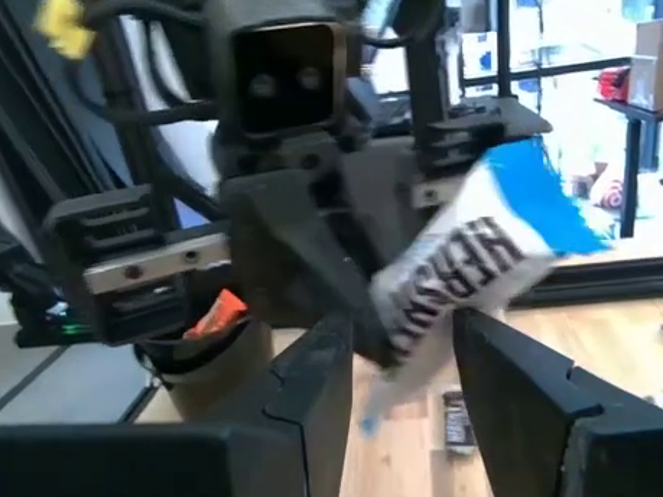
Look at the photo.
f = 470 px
Need depth of point x=3, y=46 from the camera. Measure in cm. Reply in plain English.
Answer: I'd estimate 253.0 cm.
What's the depth to point x=250, y=201? Measure in cm. Reply in plain English.
Answer: It's 15.9 cm away.
Let me know the depth of point x=236, y=45. Measure in cm. Reply in plain English.
Answer: The camera is 16.4 cm from point x=236, y=45.
Which is more close to camera, point x=44, y=360 or point x=246, y=117? Reply in plain English.
Answer: Pretty sure it's point x=246, y=117.
Checking: how far is point x=57, y=357 from my camera right now? Measure in cm. Reply in plain English.
Answer: 245.0 cm, roughly.
Point x=361, y=282 — depth? Measure in cm. Reply in plain English.
Answer: Point x=361, y=282 sits about 13.6 cm away.
